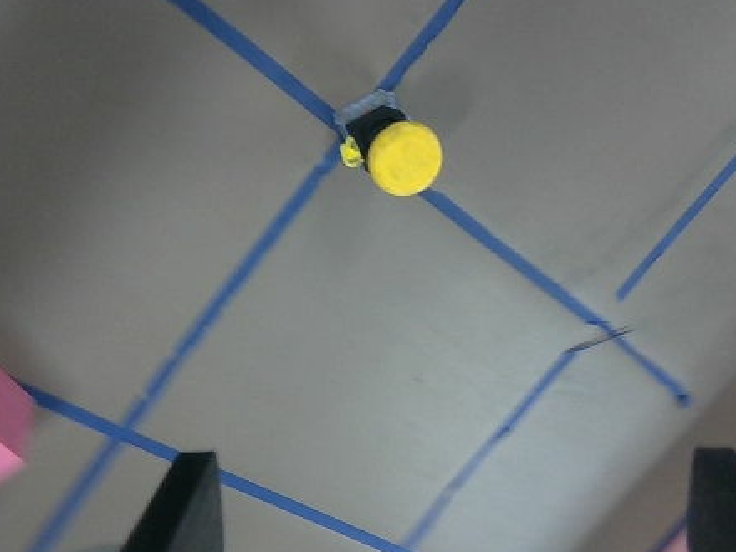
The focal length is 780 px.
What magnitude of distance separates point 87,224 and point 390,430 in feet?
0.824

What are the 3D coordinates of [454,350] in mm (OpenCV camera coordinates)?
(60, 52, 543)

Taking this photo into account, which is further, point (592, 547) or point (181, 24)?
point (592, 547)

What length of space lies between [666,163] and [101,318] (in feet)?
1.241

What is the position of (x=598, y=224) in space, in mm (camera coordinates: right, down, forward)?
(158, -35, 532)

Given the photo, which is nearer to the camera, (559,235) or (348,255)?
(348,255)

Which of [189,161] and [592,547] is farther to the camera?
[592,547]

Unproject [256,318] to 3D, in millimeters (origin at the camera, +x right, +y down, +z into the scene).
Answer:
(-69, 26, 489)

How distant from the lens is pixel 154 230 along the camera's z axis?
0.446 m

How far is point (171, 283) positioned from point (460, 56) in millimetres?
215

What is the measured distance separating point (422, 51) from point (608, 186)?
0.544ft

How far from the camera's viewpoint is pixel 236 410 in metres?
0.513

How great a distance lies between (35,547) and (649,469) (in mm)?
474

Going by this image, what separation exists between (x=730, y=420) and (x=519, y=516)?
20.1 centimetres

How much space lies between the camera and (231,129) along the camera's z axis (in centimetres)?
43.4

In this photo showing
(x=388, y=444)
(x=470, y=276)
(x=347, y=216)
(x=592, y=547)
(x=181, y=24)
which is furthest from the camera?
(x=592, y=547)

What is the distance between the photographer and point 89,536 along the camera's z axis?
52.2 cm

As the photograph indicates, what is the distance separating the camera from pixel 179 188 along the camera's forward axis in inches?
17.30

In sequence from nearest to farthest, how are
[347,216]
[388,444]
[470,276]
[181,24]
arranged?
1. [181,24]
2. [347,216]
3. [470,276]
4. [388,444]

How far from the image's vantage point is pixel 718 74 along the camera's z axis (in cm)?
50.7

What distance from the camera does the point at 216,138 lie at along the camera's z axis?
433 millimetres

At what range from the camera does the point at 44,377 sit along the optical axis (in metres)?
0.465

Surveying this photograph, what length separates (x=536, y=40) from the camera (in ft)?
1.513
